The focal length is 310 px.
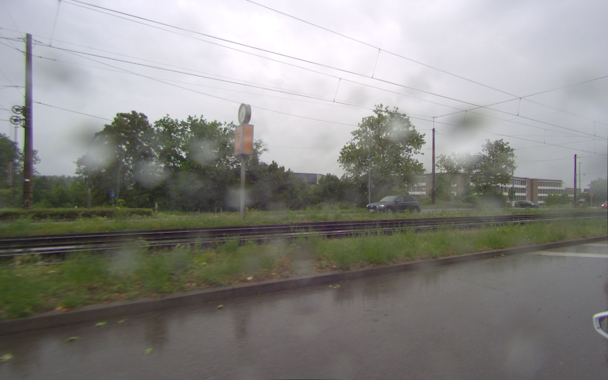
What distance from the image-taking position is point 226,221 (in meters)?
13.2

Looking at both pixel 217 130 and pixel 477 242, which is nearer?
pixel 477 242

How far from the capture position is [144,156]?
36605 mm

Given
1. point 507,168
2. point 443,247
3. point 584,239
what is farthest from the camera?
point 507,168

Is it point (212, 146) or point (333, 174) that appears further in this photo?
point (333, 174)

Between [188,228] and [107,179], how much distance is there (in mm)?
30899

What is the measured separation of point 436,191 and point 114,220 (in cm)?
6249

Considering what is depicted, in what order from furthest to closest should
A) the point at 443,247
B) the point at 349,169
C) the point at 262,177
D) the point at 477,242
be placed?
the point at 349,169 > the point at 262,177 > the point at 477,242 > the point at 443,247

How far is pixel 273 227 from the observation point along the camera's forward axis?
525 inches

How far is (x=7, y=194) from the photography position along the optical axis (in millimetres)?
56724

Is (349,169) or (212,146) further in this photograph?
(349,169)

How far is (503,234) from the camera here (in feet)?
29.9

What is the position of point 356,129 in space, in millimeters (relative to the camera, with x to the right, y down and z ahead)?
(6846, -8240, 42844)

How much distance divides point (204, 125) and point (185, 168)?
606 centimetres

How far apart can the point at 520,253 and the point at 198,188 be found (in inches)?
1309

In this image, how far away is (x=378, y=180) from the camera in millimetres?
40380

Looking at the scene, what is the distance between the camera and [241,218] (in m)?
13.9

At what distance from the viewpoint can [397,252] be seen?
6492mm

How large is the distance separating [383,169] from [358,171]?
3541 millimetres

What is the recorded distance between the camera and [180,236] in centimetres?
990

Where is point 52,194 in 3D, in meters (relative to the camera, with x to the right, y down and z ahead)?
(-31.38, 0.25, 38.49)

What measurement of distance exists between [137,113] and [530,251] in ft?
136

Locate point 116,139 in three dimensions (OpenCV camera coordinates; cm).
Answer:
(-2158, -579, 3544)
